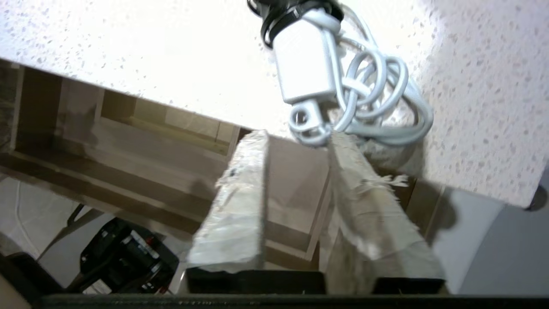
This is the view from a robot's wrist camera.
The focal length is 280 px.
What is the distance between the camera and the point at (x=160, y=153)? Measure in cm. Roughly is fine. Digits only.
89
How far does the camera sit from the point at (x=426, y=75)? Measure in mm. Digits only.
203
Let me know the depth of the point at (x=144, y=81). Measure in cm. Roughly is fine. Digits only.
25
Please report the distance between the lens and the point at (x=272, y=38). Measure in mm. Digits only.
179
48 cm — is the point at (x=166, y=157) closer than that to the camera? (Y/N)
N
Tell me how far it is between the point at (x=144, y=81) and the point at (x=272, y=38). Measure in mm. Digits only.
135
